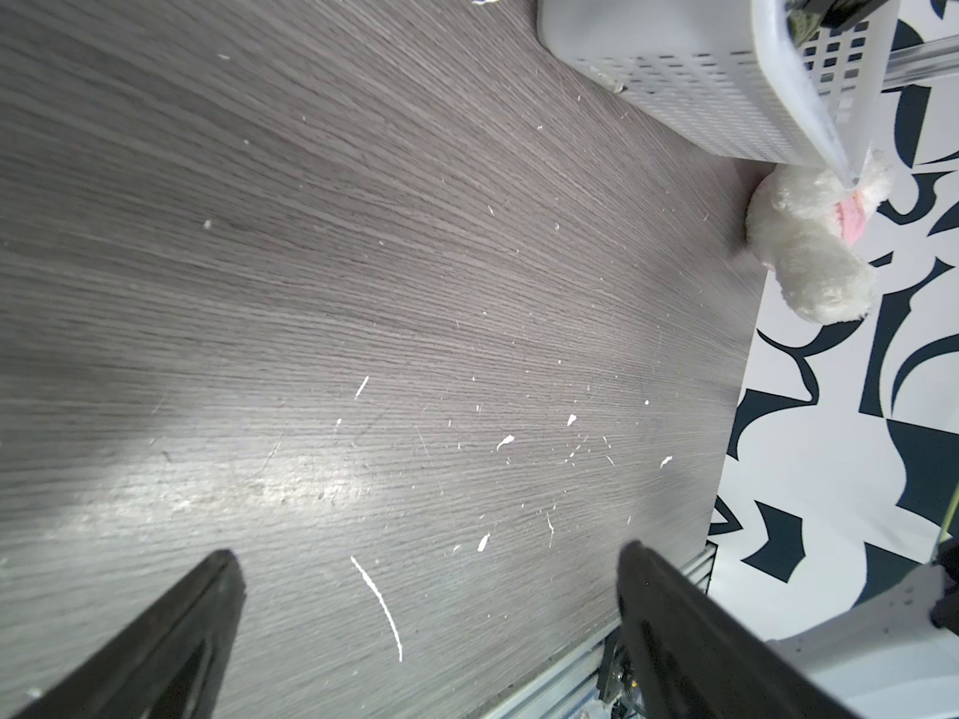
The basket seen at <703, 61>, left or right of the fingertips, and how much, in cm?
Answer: 12.4 cm right.
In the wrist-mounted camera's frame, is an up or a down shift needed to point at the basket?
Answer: Up.
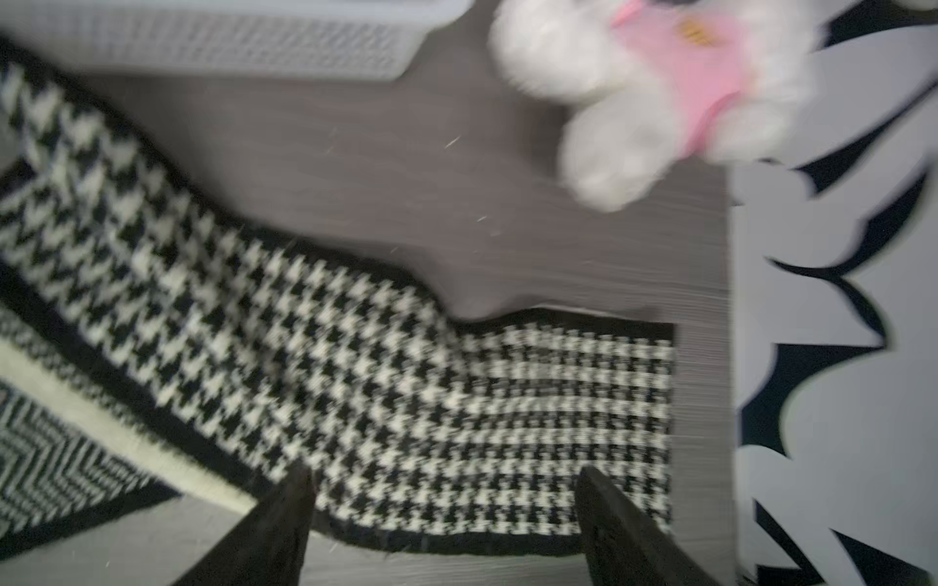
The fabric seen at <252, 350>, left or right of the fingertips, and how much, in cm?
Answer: 15.0 cm left.
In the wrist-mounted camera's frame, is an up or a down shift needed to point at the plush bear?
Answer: Up.
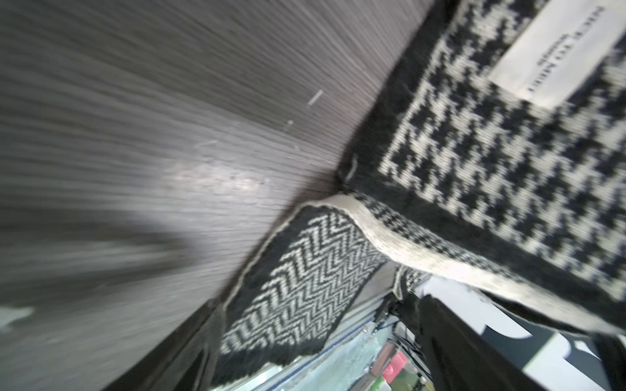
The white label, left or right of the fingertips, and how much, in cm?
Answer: 13.8 cm right.
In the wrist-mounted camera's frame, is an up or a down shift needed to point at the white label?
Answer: Up.
